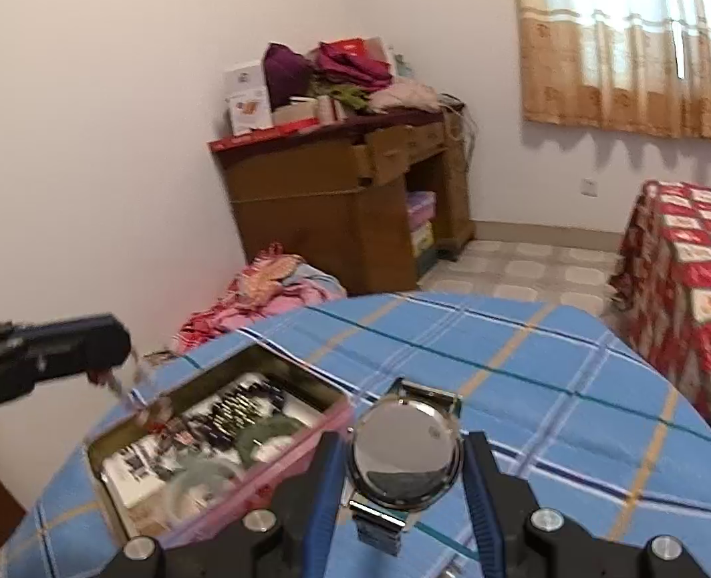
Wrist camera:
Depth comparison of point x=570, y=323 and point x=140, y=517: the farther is point x=570, y=323.
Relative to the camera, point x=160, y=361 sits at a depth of 121 centimetres.
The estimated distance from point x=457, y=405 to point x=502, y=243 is 225 centimetres.
